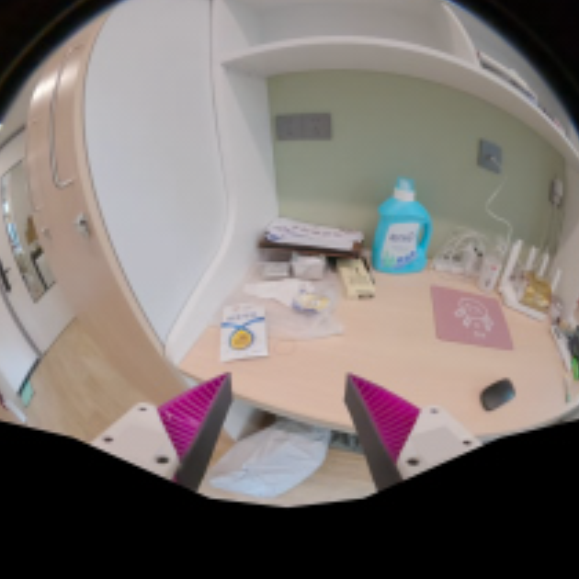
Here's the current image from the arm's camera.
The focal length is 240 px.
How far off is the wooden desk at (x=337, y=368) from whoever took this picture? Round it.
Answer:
17in
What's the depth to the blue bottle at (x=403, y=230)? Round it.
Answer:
23in
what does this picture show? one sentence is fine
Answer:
a gripper with pink-lined jaws is in front of a light wood desk holding a blue bottle, a mouse, a pink mat, papers and some cables, with a green wall behind it.
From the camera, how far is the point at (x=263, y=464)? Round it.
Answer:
26in
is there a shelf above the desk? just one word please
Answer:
yes
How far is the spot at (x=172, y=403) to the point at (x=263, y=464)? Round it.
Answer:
31in
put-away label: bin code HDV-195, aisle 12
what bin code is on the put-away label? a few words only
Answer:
bin code HDV-195
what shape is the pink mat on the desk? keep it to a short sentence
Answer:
it's roughly rectangular.
